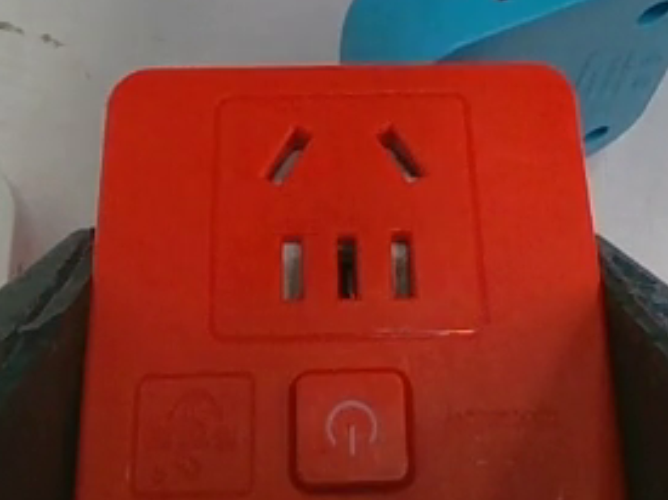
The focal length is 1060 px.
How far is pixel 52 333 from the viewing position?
0.107m

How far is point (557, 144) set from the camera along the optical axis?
12.3cm

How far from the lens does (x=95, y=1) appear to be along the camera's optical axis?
0.717 feet

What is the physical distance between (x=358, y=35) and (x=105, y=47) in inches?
3.69

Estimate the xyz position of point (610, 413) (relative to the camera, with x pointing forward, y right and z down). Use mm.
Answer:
(114, 30, 17)

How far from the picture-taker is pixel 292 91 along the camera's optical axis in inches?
4.92

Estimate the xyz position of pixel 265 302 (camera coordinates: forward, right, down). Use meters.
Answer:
(0.115, -0.007, 0.005)

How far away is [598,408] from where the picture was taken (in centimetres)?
11.2

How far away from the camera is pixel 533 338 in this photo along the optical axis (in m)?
0.114

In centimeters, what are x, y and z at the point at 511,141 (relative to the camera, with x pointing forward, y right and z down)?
(12.2, 2.1, -1.3)

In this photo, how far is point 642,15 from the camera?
146 mm

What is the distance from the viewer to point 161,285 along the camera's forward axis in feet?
0.381

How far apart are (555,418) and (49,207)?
0.129 meters

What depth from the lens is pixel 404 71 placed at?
126 millimetres

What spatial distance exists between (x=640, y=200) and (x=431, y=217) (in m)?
0.104
